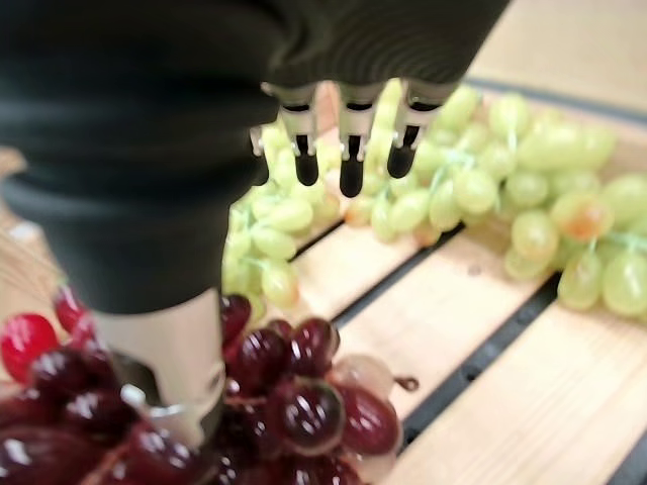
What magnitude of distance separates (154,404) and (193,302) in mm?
30

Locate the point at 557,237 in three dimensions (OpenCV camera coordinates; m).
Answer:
(0.145, -0.011, 0.186)

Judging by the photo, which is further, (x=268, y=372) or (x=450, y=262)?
(x=450, y=262)

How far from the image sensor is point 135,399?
0.074 metres

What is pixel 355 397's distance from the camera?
0.114 m

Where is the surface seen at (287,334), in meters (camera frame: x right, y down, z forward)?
(-0.008, 0.031, 0.127)

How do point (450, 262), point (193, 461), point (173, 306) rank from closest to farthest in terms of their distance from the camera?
point (173, 306) → point (193, 461) → point (450, 262)

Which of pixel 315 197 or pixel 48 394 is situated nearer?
pixel 48 394

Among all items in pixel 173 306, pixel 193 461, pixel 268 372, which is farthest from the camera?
pixel 268 372

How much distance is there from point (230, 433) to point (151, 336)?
0.186 feet

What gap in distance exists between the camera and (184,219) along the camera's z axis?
0.179 feet

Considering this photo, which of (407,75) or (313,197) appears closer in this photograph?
(407,75)

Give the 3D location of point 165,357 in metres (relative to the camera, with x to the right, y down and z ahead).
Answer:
(-0.031, 0.021, 0.069)

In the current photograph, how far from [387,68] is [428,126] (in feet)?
0.218

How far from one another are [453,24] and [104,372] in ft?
0.454

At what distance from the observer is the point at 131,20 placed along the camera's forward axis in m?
0.038

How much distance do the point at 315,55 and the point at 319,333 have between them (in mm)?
93

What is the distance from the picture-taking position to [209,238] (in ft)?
0.199

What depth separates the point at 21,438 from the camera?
0.090 metres

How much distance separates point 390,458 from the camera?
112 millimetres

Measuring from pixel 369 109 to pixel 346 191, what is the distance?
4.9 cm

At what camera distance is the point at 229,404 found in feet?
0.364

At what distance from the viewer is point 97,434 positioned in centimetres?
9.8
